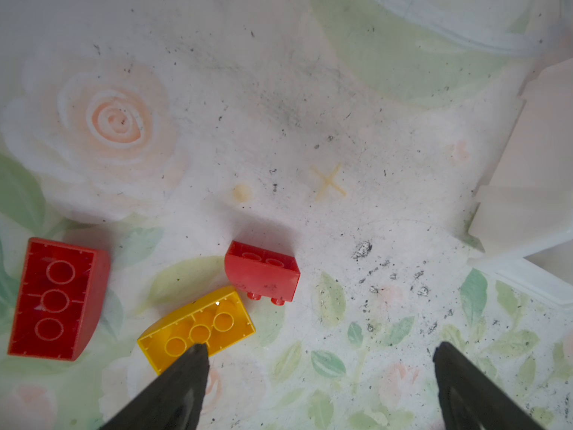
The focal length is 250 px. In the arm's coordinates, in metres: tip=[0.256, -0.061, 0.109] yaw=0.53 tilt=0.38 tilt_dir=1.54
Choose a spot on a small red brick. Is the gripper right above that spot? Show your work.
Small red brick: at (262, 272)
Going straight down, the gripper lands at: (301, 284)
Gap right in the image: about -0.024 m
Gap up in the image: about 0.010 m
Image right, in the arm's axes = (cos(yaw), sin(yaw)) = (cos(0.53), sin(0.53)) = (0.863, 0.506)
Image up, in the arm's axes = (-sin(yaw), cos(yaw)) = (-0.506, 0.863)
Move = gap right * image right + gap up * image up = -0.024 * (0.863, 0.506) + 0.010 * (-0.506, 0.863) = (-0.026, -0.004) m
New position = tip + move = (0.256, -0.061) + (-0.026, -0.004) = (0.230, -0.065) m
Length of the move = sqrt((-0.026)^2 + (-0.004)^2) = 0.026 m
Lined up (within 0.02 m)? 0.026 >= 0.02, so no
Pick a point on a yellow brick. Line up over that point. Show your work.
Yellow brick: at (196, 329)
Going straight down, the gripper lands at: (301, 284)
Gap right in the image: about -0.068 m
Gap up in the image: about -0.026 m
Image right, in the arm's axes = (cos(yaw), sin(yaw)) = (cos(0.53), sin(0.53)) = (0.863, 0.506)
Image up, in the arm's axes = (-sin(yaw), cos(yaw)) = (-0.506, 0.863)
Move = gap right * image right + gap up * image up = -0.068 * (0.863, 0.506) + (-0.026) * (-0.506, 0.863) = (-0.046, -0.057) m
New position = tip + move = (0.256, -0.061) + (-0.046, -0.057) = (0.210, -0.118) m
Length of the move = sqrt((-0.046)^2 + (-0.057)^2) = 0.073 m
Lined up before moving (within 0.02 m)? 0.073 >= 0.02, so no
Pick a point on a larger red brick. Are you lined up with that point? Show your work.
Larger red brick: at (58, 299)
Going straight down, the gripper lands at: (301, 284)
Gap right in the image: about -0.138 m
Gap up in the image: about 0.001 m
Image right, in the arm's axes = (cos(yaw), sin(yaw)) = (cos(0.53), sin(0.53)) = (0.863, 0.506)
Image up, in the arm's axes = (-sin(yaw), cos(yaw)) = (-0.506, 0.863)
Move = gap right * image right + gap up * image up = -0.138 * (0.863, 0.506) + 0.001 * (-0.506, 0.863) = (-0.120, -0.069) m
New position = tip + move = (0.256, -0.061) + (-0.120, -0.069) = (0.136, -0.130) m
Length of the move = sqrt((-0.120)^2 + (-0.069)^2) = 0.138 m
Lined up (within 0.02 m)? 0.138 >= 0.02, so no
